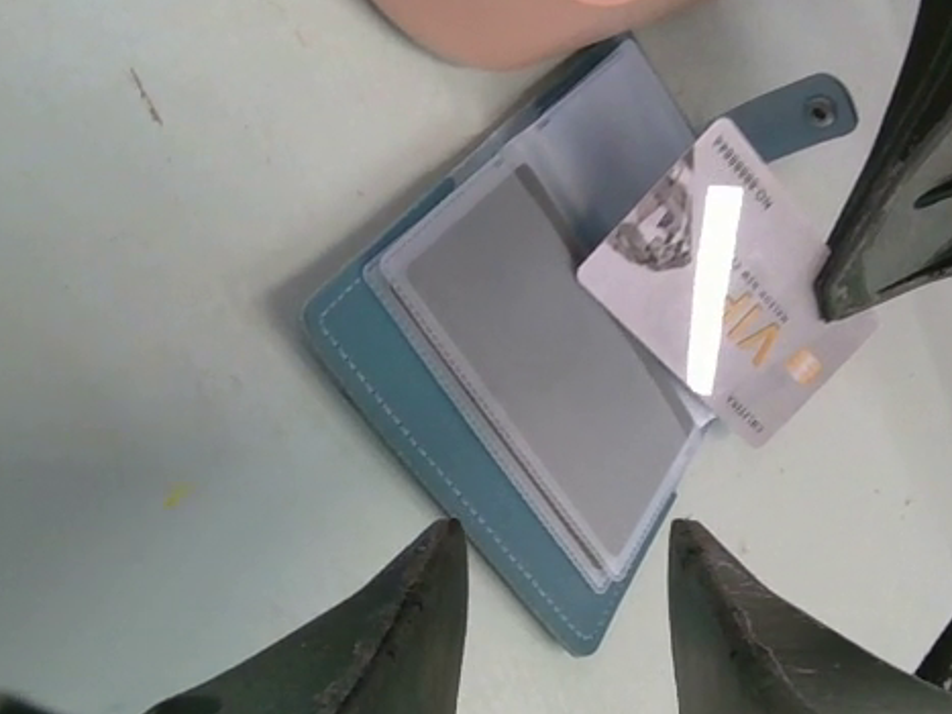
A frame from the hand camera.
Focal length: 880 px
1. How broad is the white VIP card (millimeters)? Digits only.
53
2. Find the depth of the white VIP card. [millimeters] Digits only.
232
